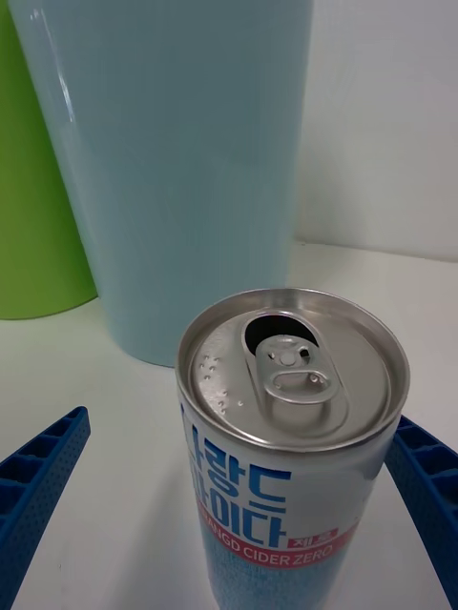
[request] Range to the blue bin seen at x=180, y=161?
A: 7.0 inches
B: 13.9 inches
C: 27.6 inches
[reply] A
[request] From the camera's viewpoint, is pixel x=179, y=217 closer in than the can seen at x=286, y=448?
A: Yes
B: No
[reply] B
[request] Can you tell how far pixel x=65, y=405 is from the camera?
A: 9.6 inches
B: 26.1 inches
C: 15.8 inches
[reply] A
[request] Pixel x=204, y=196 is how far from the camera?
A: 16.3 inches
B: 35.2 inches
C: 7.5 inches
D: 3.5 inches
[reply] C
